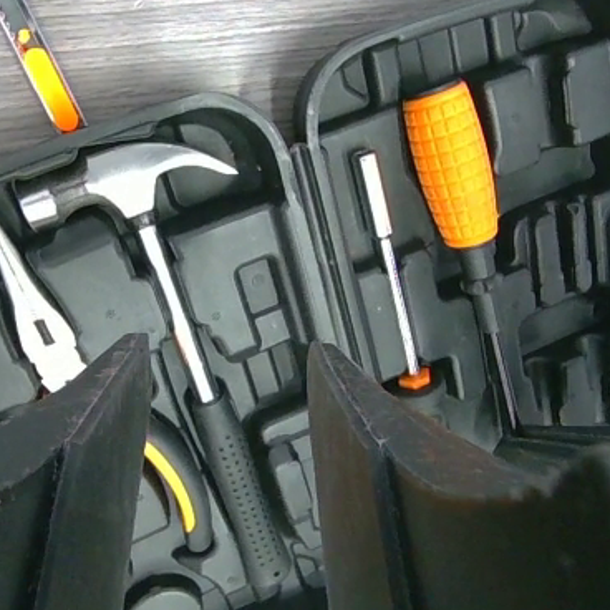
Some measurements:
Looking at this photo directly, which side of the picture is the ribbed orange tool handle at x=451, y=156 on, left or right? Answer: right
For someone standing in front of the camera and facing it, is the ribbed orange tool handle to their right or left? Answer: left
